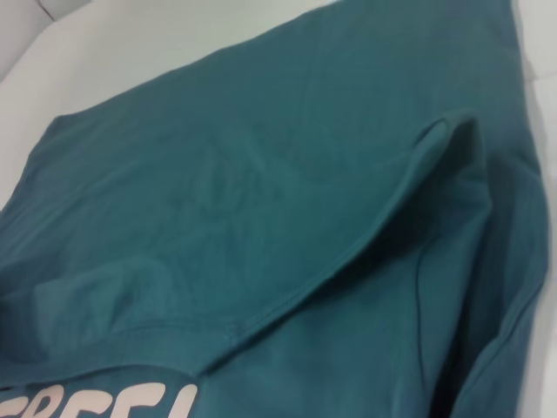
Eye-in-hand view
1. Of the spot at pixel (x=281, y=182) and the spot at pixel (x=517, y=203), is the latter farther from the camera? Write 1 for yes and 0 for no.
0
2. What is the depth value of the shirt at (x=262, y=174)? A rough figure will do.
About 39 centimetres.
3. which of the spot at pixel (x=406, y=239) and the spot at pixel (x=123, y=154) does the camera see from farther away
The spot at pixel (x=123, y=154).
4. Tell me the distance from the camera to the spot at pixel (x=481, y=109). A rough figure will do.
About 32 centimetres.
